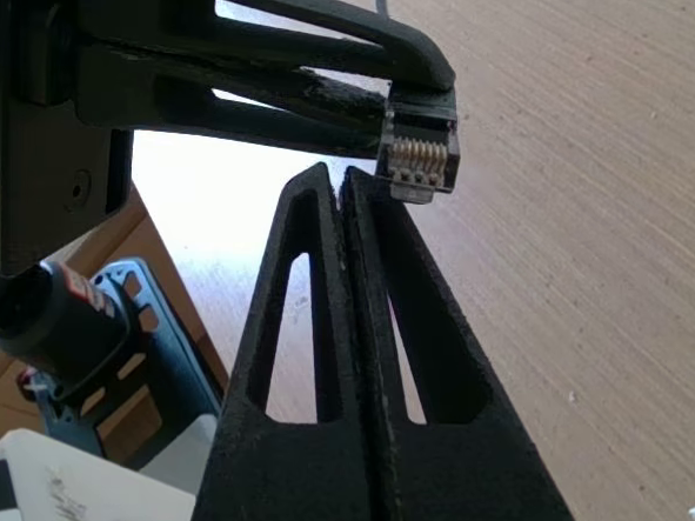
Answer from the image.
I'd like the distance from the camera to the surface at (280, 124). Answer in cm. 14.8 cm.
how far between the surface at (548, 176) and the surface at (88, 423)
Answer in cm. 42.8 cm.
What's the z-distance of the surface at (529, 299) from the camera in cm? 44.6 cm.
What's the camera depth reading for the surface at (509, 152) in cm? 49.6 cm.
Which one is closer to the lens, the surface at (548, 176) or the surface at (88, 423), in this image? The surface at (548, 176).
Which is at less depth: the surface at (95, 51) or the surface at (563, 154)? The surface at (95, 51).
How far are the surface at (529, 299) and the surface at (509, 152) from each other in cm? 10.4 cm.
